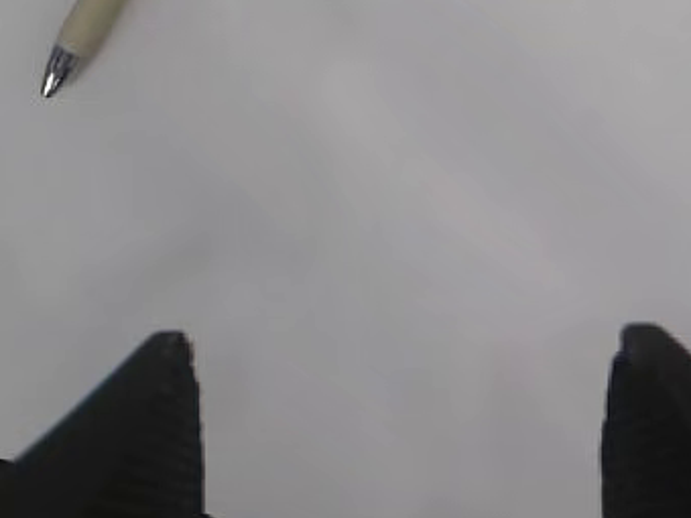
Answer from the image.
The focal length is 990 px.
**Estimate the real-world distance between the spot at (460, 263) and the spot at (372, 104).**
About 5.6 centimetres, straight-line.

**Please tell me the depth of the spot at (244, 98) as seen from the camera.**
I'd estimate 30.1 centimetres.

**Less than 70 centimetres between the lens and the spot at (372, 104)? Reply YES or NO.**
YES

**Find the distance between the spot at (49, 25) and the camera.**
It's roughly 30.0 centimetres from the lens.

